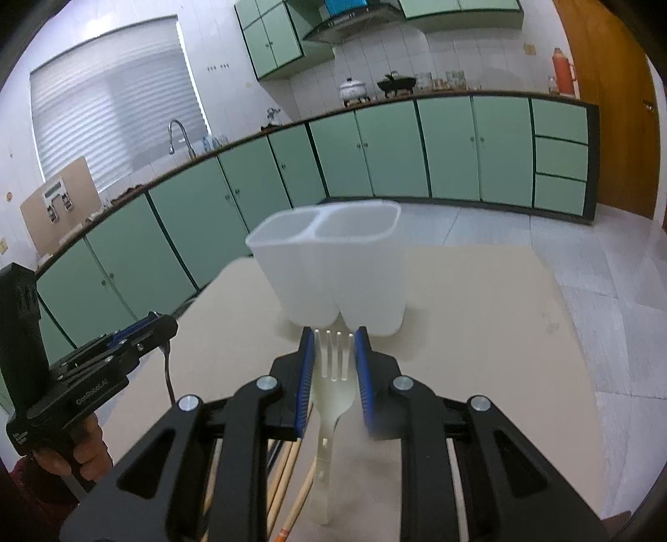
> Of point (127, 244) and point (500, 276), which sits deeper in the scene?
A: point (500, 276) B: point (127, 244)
B: point (127, 244)
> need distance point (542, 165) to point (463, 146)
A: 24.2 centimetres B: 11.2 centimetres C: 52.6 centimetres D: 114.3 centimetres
C: 52.6 centimetres
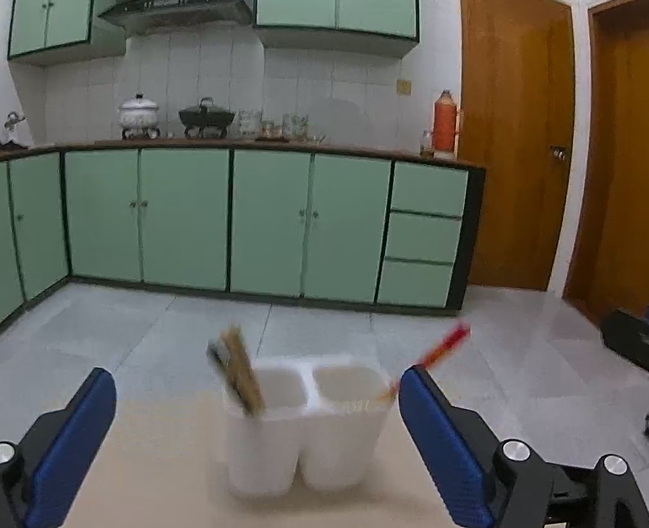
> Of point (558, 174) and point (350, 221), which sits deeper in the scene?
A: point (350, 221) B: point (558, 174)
B: point (558, 174)
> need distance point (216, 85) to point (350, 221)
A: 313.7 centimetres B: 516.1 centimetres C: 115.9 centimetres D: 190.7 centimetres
C: 115.9 centimetres
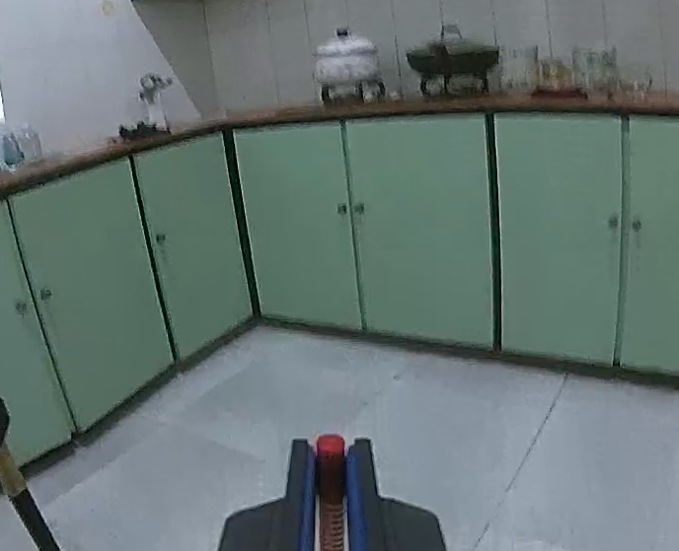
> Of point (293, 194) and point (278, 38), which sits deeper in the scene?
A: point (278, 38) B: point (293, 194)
A: point (278, 38)
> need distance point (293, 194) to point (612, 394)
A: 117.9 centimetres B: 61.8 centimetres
A: 117.9 centimetres
